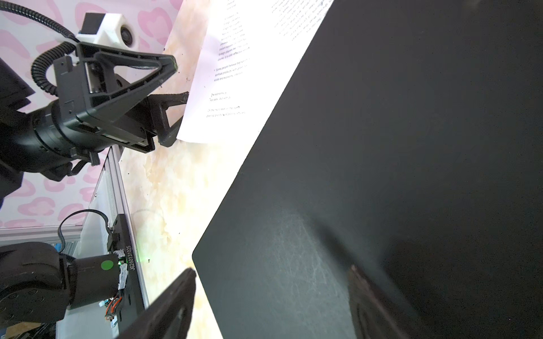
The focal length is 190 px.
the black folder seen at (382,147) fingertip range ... 9.6 cm
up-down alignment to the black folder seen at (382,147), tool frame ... up 4.7 cm
